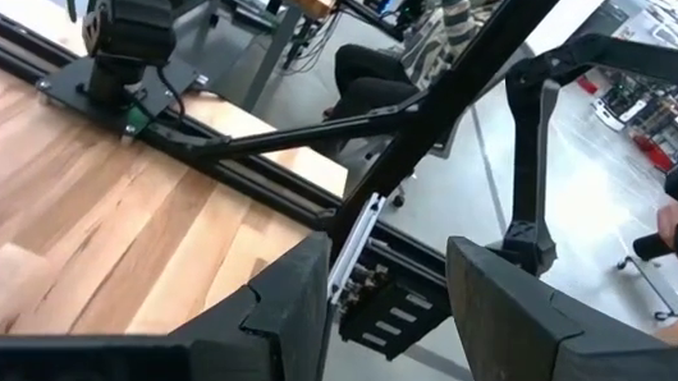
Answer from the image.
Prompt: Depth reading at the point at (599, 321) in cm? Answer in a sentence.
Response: The z-distance from the camera to the point at (599, 321) is 6.3 cm.

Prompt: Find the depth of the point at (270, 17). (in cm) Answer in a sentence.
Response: The estimated depth of the point at (270, 17) from the camera is 253.0 cm.

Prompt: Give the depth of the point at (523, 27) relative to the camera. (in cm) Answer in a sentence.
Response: Measured from the camera, the point at (523, 27) is 39.8 cm away.

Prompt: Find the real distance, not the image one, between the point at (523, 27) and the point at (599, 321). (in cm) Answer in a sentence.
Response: The real-world distance between the point at (523, 27) and the point at (599, 321) is approximately 40.7 cm.

